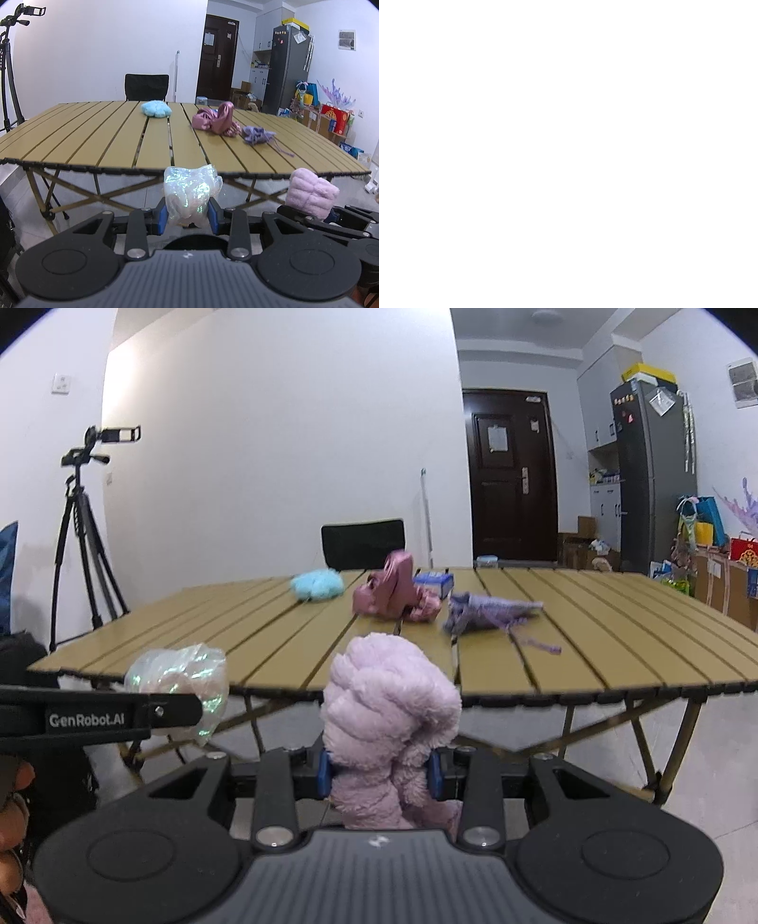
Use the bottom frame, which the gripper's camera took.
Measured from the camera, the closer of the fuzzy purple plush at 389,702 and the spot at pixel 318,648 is the fuzzy purple plush at 389,702.
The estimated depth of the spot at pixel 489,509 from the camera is 380 centimetres.
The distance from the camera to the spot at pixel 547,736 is 94 centimetres.
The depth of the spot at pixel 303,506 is 190 centimetres.
